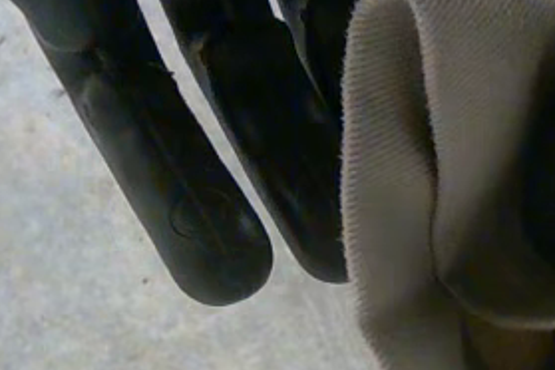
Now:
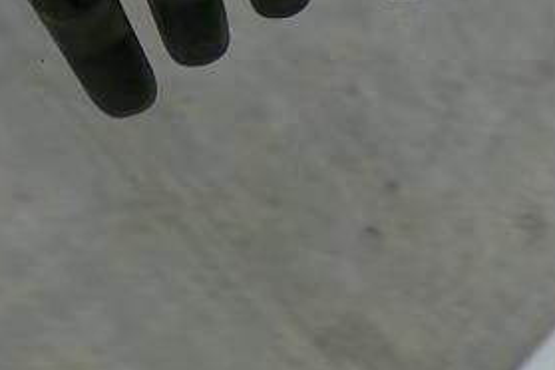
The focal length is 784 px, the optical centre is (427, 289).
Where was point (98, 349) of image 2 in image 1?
out of view
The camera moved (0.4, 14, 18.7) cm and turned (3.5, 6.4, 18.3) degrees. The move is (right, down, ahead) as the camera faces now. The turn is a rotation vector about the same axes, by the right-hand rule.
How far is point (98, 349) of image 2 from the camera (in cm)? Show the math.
Same point in image 1: out of view, so can't triangulate
Estimated depth ≈ 47.8 cm
